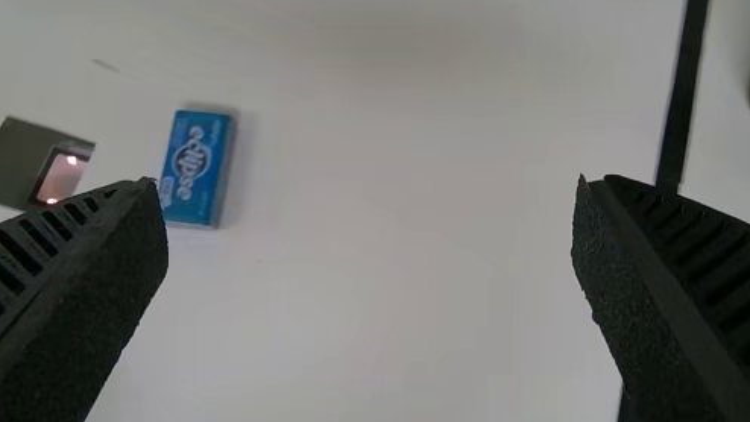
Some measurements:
check: width of the blue box at pixel (193, 172) < 0.8 in?
A: Yes
B: No
B

What would a ruler say the blue box at pixel (193, 172) is, lengthwise?
A: 16.2 in
B: 9.2 in
C: 3.0 in
D: 5.3 in
C

please estimate depth for the blue box at pixel (193, 172)
A: 15.3 in
B: 52.4 in
C: 28.4 in
A

